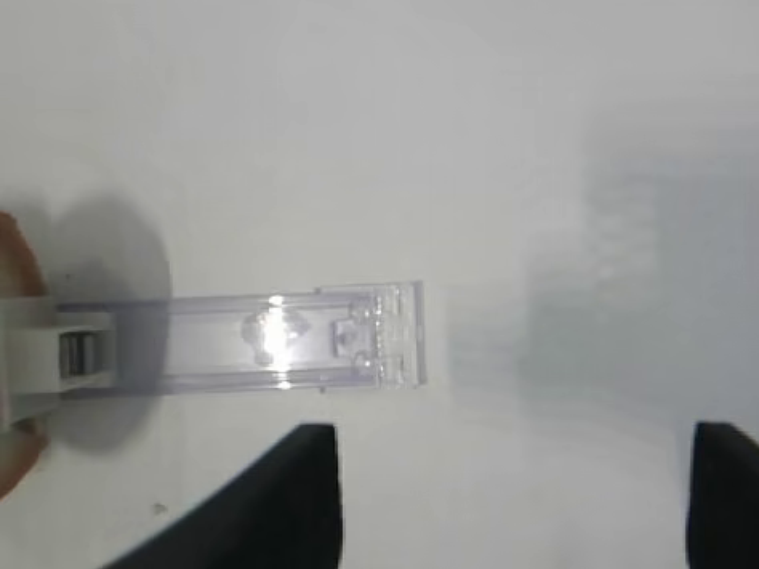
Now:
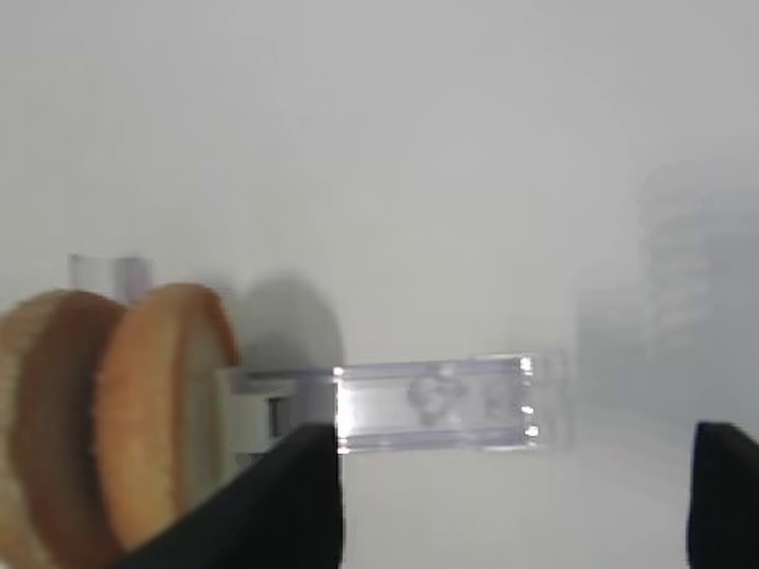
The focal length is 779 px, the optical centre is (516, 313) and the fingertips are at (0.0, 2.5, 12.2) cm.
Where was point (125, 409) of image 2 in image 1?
out of view
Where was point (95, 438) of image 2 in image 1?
out of view
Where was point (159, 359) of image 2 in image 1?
out of view
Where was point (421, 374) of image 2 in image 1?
[259, 308]
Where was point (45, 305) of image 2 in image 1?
out of view
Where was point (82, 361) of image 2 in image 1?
out of view
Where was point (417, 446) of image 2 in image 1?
[250, 387]
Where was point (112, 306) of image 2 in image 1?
out of view
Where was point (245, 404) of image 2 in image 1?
[33, 339]
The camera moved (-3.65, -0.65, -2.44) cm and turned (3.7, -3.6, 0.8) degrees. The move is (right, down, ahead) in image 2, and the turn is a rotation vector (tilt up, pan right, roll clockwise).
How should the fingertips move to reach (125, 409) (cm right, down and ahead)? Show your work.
In image 1: out of view, so can't triangulate
Estimated depth: about 22.1 cm
Right of the camera = (x - centre x) * depth / focal length = (125 - 516) * 22.1 / 779 = -11.1 cm
Down from the camera = (y - centre y) * depth / focal length = (409 - 313) * 22.1 / 779 = 2.7 cm
Offset = (right, down, depth) - fingertips = (-11.1, 2.7, 22.1) - (0.0, 2.5, 12.2) = (-11.1, 0.2, 9.9) cm
Between the fingers? no
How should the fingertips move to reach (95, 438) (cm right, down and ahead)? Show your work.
In image 1: out of view, so can't triangulate
Estimated depth: about 23.2 cm
Right of the camera = (x - centre x) * depth / focal length = (95 - 516) * 23.2 / 779 = -12.5 cm
Down from the camera = (y - centre y) * depth / focal length = (438 - 313) * 23.2 / 779 = 3.7 cm
Offset = (right, down, depth) - fingertips = (-12.5, 3.7, 23.2) - (0.0, 2.5, 12.2) = (-12.5, 1.2, 11.0) cm
Between the fingers? no
